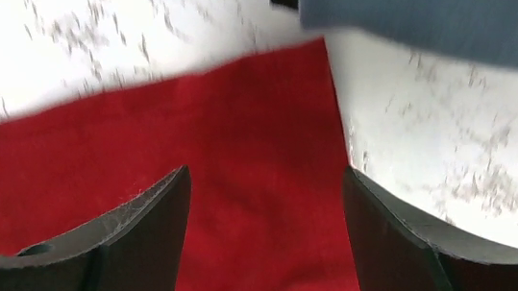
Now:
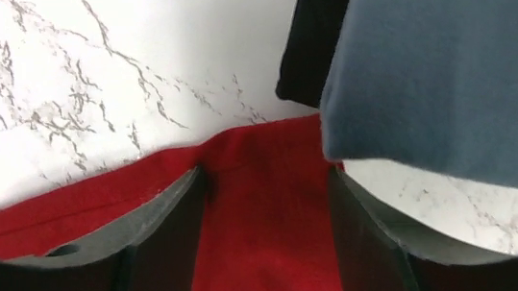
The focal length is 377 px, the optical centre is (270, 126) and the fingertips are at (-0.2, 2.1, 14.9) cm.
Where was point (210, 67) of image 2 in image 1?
out of view
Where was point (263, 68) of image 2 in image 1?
out of view
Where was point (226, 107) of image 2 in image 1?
[227, 20]
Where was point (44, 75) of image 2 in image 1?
out of view
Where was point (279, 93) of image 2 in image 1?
[271, 0]
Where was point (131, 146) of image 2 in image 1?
[140, 57]
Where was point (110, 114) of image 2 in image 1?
[122, 26]
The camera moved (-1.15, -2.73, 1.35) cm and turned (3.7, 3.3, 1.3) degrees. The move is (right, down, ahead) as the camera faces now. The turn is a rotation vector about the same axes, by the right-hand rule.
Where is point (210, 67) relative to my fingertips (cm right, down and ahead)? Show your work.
Same point in image 1: out of view, so can't triangulate
Estimated depth ≈ 15.0 cm
Right of the camera = (x − centre x) × depth / focal length = (210 − 270) × 15.0 / 377 = -2.4 cm
Down from the camera = (y − centre y) × depth / focal length = (67 − 126) × 15.0 / 377 = -2.3 cm
Offset = (right, down, depth) − fingertips = (-2.4, -2.3, 15.0) − (-0.2, 2.1, 14.9) = (-2.2, -4.4, 0.1) cm
Between the fingers? no
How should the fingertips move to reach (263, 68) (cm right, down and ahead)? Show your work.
Same point in image 1: out of view, so can't triangulate
Estimated depth ≈ 15.0 cm
Right of the camera = (x − centre x) × depth / focal length = (263 − 270) × 15.0 / 377 = -0.3 cm
Down from the camera = (y − centre y) × depth / focal length = (68 − 126) × 15.0 / 377 = -2.3 cm
Offset = (right, down, depth) − fingertips = (-0.3, -2.3, 15.0) − (-0.2, 2.1, 14.9) = (-0.1, -4.4, 0.1) cm
Between the fingers? no
